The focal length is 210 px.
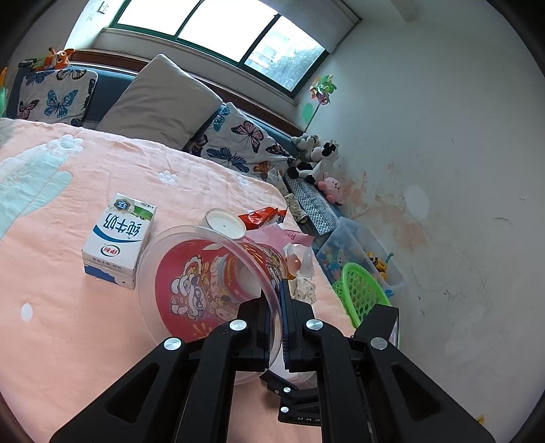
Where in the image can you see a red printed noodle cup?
[204,283]

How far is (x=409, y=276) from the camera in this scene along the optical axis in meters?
0.928

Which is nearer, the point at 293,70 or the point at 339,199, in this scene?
the point at 339,199

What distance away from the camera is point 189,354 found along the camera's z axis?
6.7cm

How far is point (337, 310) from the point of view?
36.9 centimetres

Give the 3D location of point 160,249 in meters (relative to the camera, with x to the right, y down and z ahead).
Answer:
(-0.073, 0.012, 0.125)

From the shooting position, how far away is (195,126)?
969 mm

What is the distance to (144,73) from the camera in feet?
2.226

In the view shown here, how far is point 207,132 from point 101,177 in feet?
2.932

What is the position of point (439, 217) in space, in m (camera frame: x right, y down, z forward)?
(0.870, -0.074, 0.831)

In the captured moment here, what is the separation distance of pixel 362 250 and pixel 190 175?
74.9cm

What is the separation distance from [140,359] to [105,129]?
1.078m

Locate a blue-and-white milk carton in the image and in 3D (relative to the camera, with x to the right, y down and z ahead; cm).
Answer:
[118, 235], at (-16.5, 0.4, 18.2)

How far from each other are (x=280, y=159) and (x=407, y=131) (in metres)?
0.855

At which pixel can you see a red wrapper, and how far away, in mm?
[261, 216], 293 mm

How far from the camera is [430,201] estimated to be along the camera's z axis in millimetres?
878

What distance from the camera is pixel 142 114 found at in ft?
2.465

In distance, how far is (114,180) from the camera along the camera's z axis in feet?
0.908

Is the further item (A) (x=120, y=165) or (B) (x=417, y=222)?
(B) (x=417, y=222)

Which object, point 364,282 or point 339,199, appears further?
point 339,199
